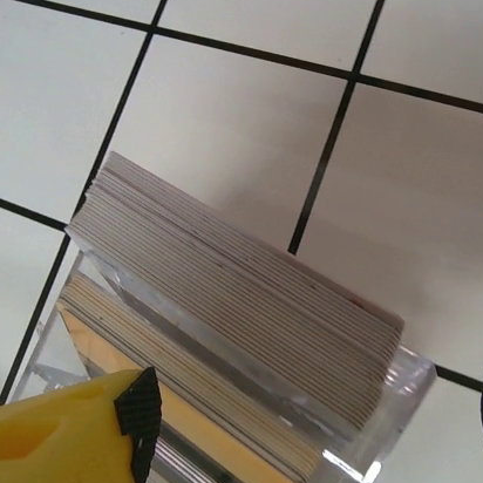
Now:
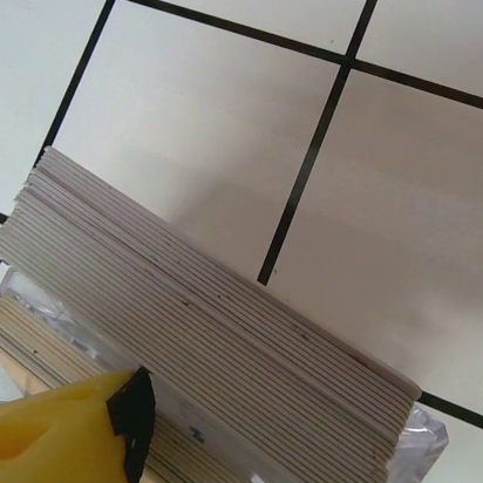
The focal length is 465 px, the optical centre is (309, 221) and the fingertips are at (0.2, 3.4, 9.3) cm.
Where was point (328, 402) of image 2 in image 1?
[331, 335]
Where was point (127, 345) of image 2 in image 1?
[176, 300]
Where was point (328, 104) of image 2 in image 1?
[337, 118]
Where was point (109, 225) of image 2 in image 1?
[160, 209]
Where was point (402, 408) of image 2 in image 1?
[391, 339]
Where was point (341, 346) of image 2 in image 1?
[341, 292]
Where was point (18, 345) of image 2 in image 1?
[87, 313]
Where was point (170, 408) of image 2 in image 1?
[208, 348]
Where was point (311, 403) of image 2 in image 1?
[318, 337]
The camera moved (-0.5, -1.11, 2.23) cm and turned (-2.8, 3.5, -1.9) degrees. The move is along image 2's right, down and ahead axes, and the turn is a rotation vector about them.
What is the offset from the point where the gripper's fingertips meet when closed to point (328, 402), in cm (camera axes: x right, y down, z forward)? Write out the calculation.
In image 1: (331, 335)
Lens distortion: small
Corrected for the turn = (331, 335) rotated by (2.8, -3.5, 1.9) degrees = (299, 311)
Parallax in y = 311 - 402 = -91 px
Pixels from centre = 311 - 221 = 90 px
Depth = (focal length · move down - pixels from centre · move ahead) / parallax = (465 · (-1.11) - 90 · 2.23) / (-91) = (-516.15 - 200.7) / (-91) = -716.85 / (-91) = 7.9 cm
Right of the camera = (x - centre x) · depth / focal length = (328 - 309) · 7.9 / 465 = 0.3 cm
Down from the camera = (y - centre y) · depth / focal length = (402 - 221) · 7.9 / 465 = 3.1 cm
From the fingertips = (right, down, depth) - fingertips = (0.3, 3.1, 7.9) - (0.2, 3.4, 9.3) = (0.1, -0.3, -1.4) cm
Between the fingers? yes
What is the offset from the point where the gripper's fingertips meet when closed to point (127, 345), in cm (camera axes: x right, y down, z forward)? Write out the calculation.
In image 1: (176, 300)
Lens distortion: small
Corrected for the turn = (176, 300) rotated by (2.8, -3.5, 1.9) degrees = (144, 273)
Parallax in y = 273 - 345 = -72 px
Pixels from centre = 273 - 221 = 52 px
Depth = (focal length · move down - pixels from centre · move ahead) / parallax = (465 · (-1.11) - 52 · 2.23) / (-72) = (-516.15 - 115.96) / (-72) = -632.11 / (-72) = 8.8 cm
Right of the camera = (x - centre x) · depth / focal length = (127 - 309) · 8.8 / 465 = -3.4 cm
Down from the camera = (y - centre y) · depth / focal length = (345 - 221) · 8.8 / 465 = 2.3 cm
From the fingertips = (right, down, depth) - fingertips = (-3.4, 2.3, 8.8) - (0.2, 3.4, 9.3) = (-3.6, -1.1, -0.5) cm
Between the fingers? maybe
